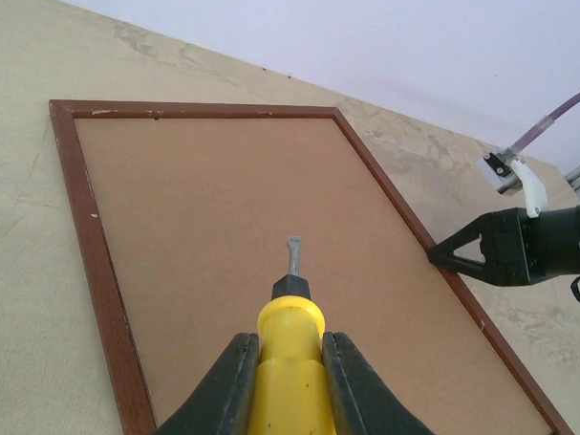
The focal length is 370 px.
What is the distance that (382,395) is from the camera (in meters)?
0.061

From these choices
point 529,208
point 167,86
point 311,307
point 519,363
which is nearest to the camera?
point 311,307

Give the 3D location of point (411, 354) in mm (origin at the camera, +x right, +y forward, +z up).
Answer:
(105, 320, -118)

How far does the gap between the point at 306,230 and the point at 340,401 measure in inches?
11.79

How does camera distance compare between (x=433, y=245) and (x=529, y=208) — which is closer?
(x=529, y=208)

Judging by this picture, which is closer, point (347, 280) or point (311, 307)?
point (311, 307)

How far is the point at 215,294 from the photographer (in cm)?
28.3

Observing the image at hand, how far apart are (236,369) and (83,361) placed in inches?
7.92

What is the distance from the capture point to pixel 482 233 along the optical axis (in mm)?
345

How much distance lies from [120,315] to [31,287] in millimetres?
60

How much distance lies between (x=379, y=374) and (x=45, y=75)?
0.407 meters

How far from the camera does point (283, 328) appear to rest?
0.305 ft

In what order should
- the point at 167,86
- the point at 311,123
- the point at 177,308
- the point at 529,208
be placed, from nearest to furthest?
1. the point at 177,308
2. the point at 529,208
3. the point at 167,86
4. the point at 311,123

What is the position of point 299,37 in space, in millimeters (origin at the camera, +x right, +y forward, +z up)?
(13, 497, 239)

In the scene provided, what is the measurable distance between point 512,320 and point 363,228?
0.194 meters

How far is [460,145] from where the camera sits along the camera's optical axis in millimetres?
626

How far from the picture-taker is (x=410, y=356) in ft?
1.043

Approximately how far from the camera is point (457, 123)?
0.636 metres

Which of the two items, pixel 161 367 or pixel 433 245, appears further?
pixel 433 245

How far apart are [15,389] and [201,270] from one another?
0.133m

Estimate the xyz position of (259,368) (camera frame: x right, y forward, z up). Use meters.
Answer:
(-0.006, 0.078, -0.032)

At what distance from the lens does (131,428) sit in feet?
0.684

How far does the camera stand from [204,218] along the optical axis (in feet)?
1.065
